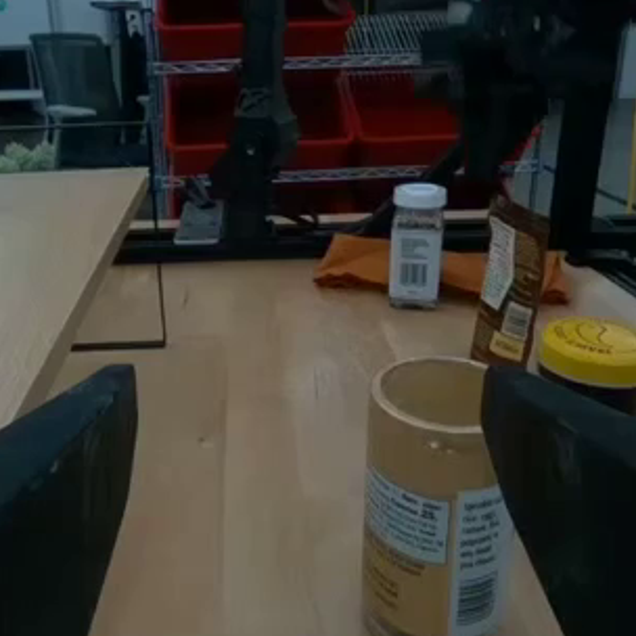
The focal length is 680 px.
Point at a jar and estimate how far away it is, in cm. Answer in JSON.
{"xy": [421, 197], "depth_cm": 58.9}
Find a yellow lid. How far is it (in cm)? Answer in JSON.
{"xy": [597, 354], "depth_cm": 29.1}
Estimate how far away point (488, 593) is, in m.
0.26
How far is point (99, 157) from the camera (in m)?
3.23
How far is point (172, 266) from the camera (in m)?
0.74
